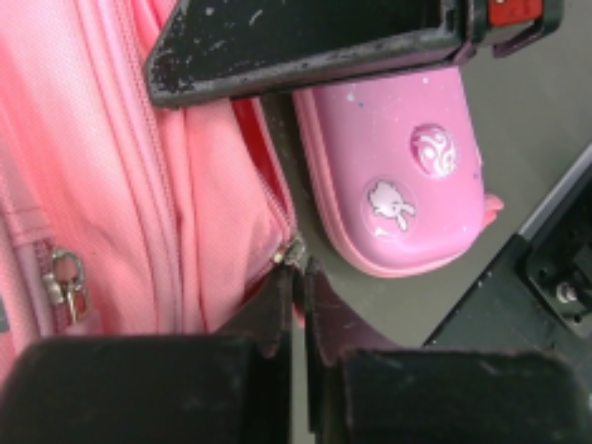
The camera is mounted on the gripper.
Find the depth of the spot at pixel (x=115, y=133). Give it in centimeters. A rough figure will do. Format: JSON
{"estimate_cm": 11}
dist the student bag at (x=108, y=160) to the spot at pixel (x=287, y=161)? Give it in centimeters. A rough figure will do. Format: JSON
{"estimate_cm": 12}
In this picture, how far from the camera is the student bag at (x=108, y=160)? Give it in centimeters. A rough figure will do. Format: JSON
{"estimate_cm": 11}
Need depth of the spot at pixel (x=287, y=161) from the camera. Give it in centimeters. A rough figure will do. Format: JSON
{"estimate_cm": 22}
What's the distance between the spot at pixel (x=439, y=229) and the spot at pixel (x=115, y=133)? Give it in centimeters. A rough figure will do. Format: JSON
{"estimate_cm": 15}
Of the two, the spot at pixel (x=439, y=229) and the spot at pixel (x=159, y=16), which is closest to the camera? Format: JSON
{"estimate": "spot at pixel (x=159, y=16)"}
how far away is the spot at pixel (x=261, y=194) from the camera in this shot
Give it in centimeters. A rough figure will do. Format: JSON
{"estimate_cm": 13}
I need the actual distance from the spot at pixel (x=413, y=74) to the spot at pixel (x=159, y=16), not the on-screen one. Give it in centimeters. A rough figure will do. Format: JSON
{"estimate_cm": 14}
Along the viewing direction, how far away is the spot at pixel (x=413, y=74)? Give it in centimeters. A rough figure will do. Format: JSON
{"estimate_cm": 20}
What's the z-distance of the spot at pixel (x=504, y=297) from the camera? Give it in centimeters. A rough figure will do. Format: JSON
{"estimate_cm": 25}
